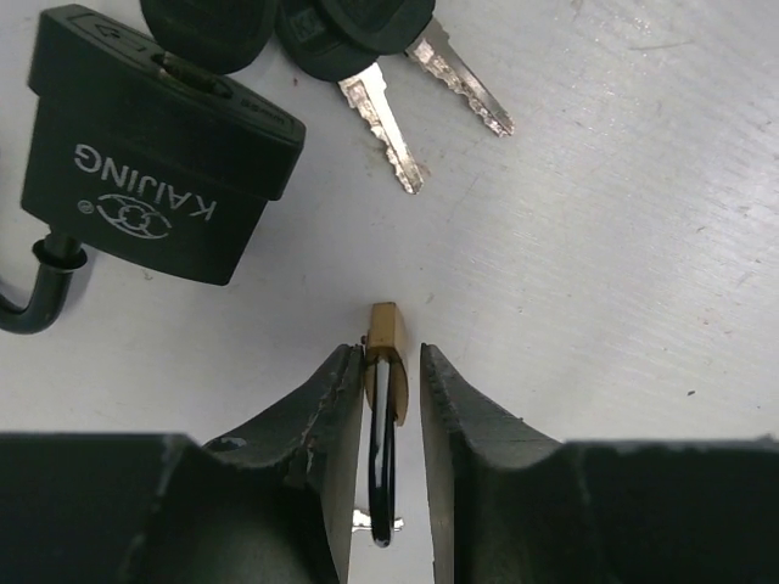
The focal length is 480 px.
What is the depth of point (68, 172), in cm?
10.8
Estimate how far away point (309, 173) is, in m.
0.135
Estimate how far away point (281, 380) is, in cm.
16.9
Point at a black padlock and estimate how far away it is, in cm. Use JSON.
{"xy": [158, 164], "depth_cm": 10.7}
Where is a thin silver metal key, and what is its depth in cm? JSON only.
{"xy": [431, 49], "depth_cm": 11.7}
